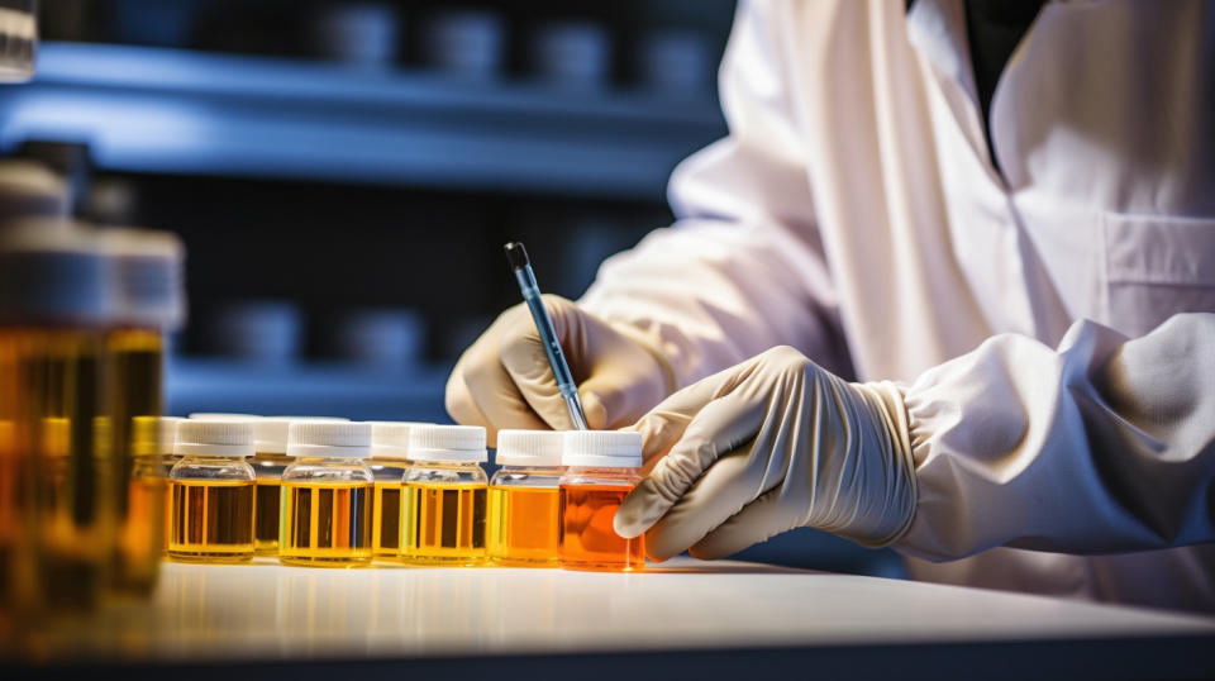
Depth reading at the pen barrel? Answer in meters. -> 0.983 meters
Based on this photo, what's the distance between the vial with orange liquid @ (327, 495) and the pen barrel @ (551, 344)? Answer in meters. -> 0.164 meters
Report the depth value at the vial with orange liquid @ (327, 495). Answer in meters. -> 0.893 meters
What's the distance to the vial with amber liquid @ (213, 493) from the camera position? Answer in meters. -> 0.882 meters
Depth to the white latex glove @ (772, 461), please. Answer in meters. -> 0.911 meters
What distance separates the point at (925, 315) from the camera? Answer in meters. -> 1.224 meters
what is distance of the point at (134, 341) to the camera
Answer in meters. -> 0.687 meters
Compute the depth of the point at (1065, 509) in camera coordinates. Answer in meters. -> 0.956 meters
